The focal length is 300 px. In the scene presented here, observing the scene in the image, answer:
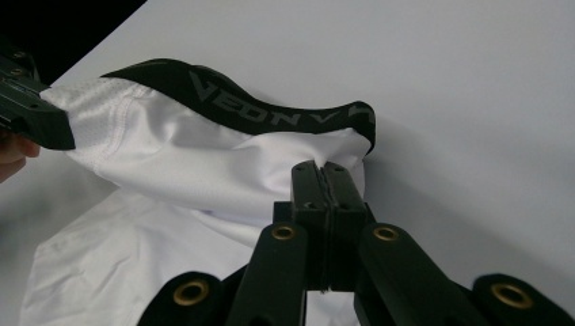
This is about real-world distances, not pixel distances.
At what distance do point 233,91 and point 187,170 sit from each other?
61 millimetres

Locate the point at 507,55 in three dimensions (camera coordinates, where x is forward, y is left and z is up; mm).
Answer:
(180, -137, 67)

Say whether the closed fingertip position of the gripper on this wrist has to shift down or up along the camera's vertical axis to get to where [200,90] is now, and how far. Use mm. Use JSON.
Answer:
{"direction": "up", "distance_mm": 49}

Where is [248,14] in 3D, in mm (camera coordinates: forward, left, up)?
(342, 44, 175)

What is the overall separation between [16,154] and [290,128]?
0.184 meters

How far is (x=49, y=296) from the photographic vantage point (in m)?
0.231

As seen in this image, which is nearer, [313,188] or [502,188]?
[313,188]

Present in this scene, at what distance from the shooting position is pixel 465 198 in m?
0.147

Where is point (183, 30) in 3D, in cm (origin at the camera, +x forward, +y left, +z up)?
(39.3, 13.8, 17.9)

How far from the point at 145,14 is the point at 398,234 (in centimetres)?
57.2

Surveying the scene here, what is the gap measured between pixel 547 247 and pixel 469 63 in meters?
0.119

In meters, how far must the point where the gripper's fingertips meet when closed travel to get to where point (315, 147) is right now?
0.019

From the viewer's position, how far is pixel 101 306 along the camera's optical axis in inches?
8.02

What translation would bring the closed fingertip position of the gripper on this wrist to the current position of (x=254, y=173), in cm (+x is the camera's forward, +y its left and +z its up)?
(1.9, 2.3, 0.4)

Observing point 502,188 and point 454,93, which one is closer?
point 502,188

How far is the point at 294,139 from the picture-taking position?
131 mm

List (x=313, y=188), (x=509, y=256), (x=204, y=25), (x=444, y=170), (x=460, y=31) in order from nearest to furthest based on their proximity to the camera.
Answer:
(x=313, y=188)
(x=509, y=256)
(x=444, y=170)
(x=460, y=31)
(x=204, y=25)

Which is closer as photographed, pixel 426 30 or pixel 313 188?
pixel 313 188

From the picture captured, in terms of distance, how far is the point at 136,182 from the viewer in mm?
146

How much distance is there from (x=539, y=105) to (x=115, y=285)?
287 mm

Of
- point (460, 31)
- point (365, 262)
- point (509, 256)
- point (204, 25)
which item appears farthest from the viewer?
point (204, 25)

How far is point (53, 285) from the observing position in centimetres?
23.5

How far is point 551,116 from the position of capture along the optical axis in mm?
151

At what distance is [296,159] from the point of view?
0.124 m

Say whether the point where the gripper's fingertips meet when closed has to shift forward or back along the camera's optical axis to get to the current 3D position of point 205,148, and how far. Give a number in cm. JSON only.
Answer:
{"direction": "forward", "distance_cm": 2.9}

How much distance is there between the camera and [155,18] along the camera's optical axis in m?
0.467

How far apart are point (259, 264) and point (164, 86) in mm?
124
